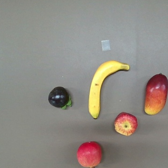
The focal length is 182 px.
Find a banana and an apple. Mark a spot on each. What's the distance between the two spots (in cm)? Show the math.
Banana: at (98, 86), depth ≈ 53.1 cm
Apple: at (126, 124), depth ≈ 51.8 cm
Gap across the image ≈ 13.5 cm
Depth gap = 53.1 - 51.8 = 1.3 cm
Total distance = √(gap across the image² + depth gap²) = √(13.5² + 1.3²) = 13.6 cm
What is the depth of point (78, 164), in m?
0.61
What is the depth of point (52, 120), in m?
0.59
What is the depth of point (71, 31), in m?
0.54
